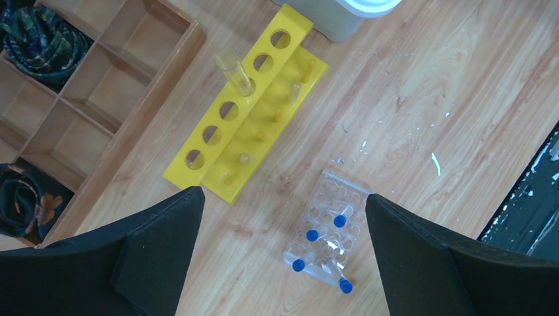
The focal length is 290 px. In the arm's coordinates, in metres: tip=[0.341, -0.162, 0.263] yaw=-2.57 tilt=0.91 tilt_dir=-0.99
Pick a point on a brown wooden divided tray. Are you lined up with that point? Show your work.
Brown wooden divided tray: at (72, 130)
Spot straight below the gripper: (286, 180)
Gap right in the picture ≈ -0.295 m
Gap up in the picture ≈ 0.063 m
Picture right, in the arm's axes = (cos(yaw), sin(yaw)) = (cos(-2.57), sin(-2.57)) = (-0.841, -0.541)
Picture up, in the arm's axes = (-sin(yaw), cos(yaw)) = (0.541, -0.841)
Move = gap right × picture right + gap up × picture up = -0.295 × (-0.841, -0.541) + 0.063 × (0.541, -0.841) = (0.282, 0.107) m
Target = tip + move = (0.341, -0.162) + (0.282, 0.107) = (0.623, -0.055) m
Distance to move = √(0.282² + 0.107²) = 0.302 m
Lined up (within 0.02 m)? 0.302 ≥ 0.02, so no
